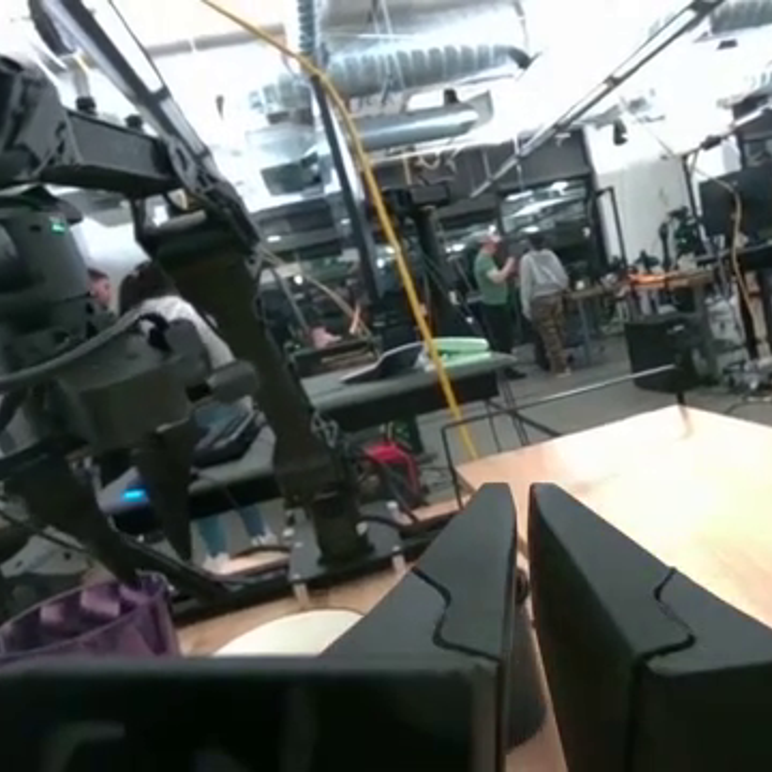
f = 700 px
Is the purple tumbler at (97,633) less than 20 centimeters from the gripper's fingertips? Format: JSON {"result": false}
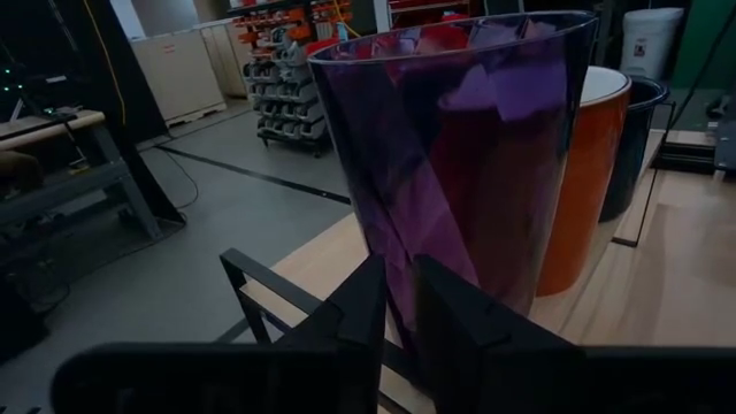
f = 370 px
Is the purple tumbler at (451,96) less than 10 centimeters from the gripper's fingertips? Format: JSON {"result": true}
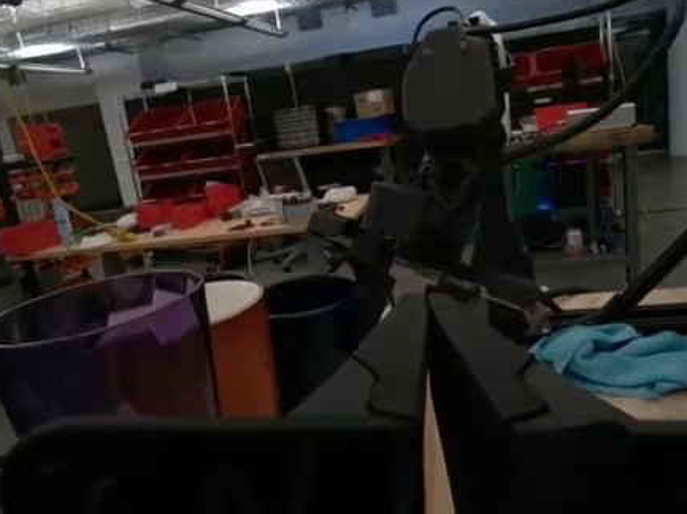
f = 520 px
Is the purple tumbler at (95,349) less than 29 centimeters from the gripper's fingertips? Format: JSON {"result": true}
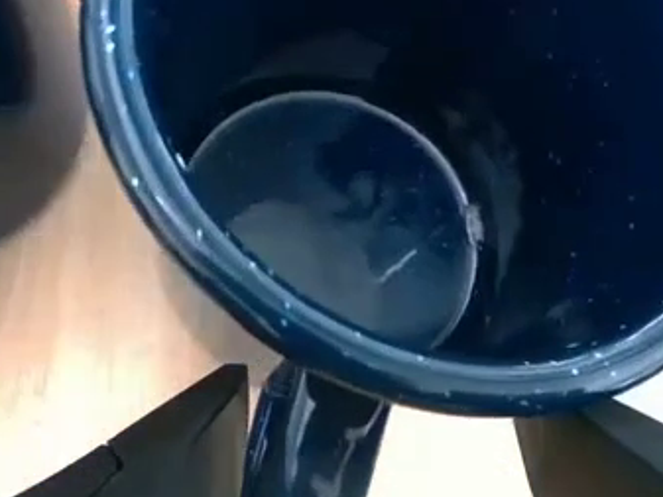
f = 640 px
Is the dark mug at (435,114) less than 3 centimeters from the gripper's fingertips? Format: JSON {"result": false}
